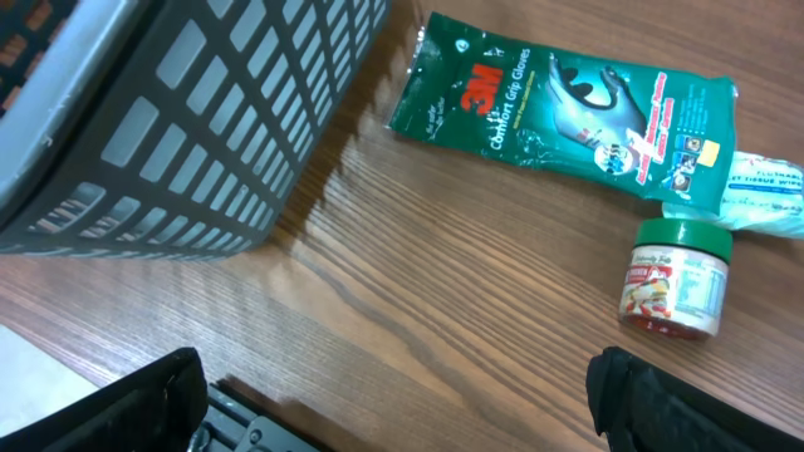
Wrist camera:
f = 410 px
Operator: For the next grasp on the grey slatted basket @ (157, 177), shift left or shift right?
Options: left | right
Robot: left
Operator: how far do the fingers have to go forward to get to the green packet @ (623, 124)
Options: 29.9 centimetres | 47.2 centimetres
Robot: 29.9 centimetres
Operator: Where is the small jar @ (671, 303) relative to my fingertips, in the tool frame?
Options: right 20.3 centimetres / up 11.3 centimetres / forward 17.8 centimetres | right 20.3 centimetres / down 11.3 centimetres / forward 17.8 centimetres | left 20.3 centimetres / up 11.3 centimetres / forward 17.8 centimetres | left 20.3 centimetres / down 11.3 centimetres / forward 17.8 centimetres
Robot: right 20.3 centimetres / down 11.3 centimetres / forward 17.8 centimetres
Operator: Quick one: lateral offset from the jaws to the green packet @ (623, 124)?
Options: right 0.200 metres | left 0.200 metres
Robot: right 0.200 metres
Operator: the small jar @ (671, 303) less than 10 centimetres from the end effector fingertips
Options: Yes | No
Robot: No
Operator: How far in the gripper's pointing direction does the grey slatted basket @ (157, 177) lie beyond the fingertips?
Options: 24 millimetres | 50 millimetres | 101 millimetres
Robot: 101 millimetres
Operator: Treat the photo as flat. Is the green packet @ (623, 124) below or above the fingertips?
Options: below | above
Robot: above
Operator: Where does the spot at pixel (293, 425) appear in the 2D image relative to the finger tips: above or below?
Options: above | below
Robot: below
